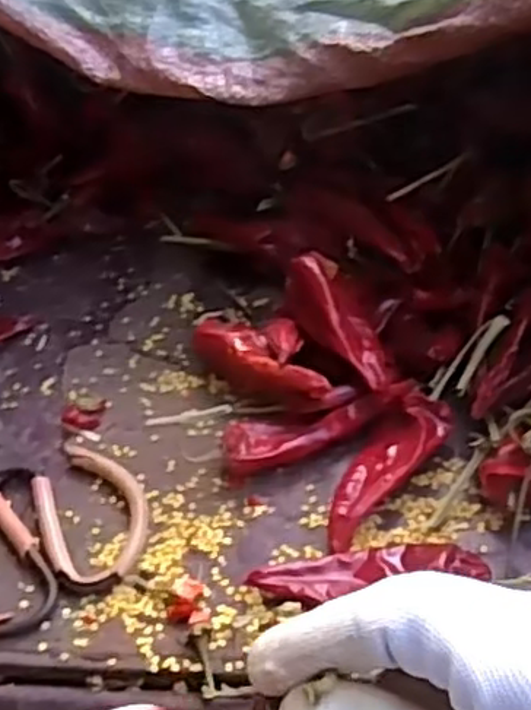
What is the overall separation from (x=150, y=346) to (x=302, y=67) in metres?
0.189

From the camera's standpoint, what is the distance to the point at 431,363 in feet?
1.587

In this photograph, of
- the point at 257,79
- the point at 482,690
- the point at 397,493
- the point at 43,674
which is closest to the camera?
the point at 482,690

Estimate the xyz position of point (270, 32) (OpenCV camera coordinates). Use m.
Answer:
(0.003, -0.187, 0.517)

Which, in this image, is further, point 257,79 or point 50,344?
point 50,344

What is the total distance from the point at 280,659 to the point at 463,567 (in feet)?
0.627

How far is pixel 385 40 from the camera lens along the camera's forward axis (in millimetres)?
465

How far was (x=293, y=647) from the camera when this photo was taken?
226 millimetres

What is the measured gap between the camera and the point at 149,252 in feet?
2.021

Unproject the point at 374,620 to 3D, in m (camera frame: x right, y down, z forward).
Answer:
(0.027, 0.065, 0.214)

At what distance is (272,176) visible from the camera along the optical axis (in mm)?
599

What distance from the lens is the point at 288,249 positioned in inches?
21.45

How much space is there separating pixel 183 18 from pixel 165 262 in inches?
6.17

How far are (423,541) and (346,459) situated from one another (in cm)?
6.5

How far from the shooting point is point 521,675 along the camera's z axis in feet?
0.635

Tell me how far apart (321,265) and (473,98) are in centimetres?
21.4

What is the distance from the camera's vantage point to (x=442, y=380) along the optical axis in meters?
0.471

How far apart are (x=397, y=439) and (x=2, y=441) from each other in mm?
220

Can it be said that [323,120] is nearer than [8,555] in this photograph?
No

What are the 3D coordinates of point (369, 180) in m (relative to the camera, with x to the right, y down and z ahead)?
(0.067, -0.112, 0.562)

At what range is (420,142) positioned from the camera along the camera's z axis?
0.604m

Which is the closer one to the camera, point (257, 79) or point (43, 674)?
point (43, 674)

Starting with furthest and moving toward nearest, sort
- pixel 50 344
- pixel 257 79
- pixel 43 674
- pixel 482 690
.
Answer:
pixel 50 344
pixel 257 79
pixel 43 674
pixel 482 690
